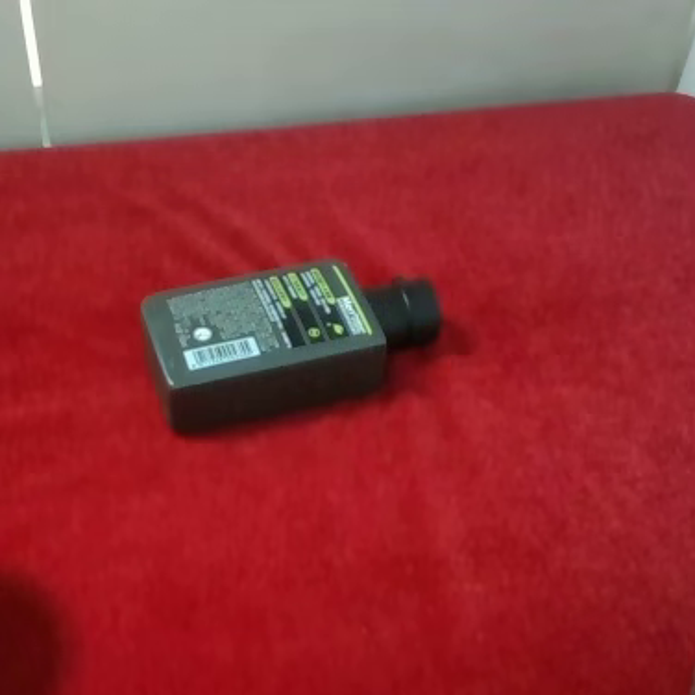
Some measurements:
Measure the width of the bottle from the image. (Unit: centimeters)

Something like 6.8cm.

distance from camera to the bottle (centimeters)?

It's about 49.8cm away.

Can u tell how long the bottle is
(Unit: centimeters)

Looks like 14.0cm.

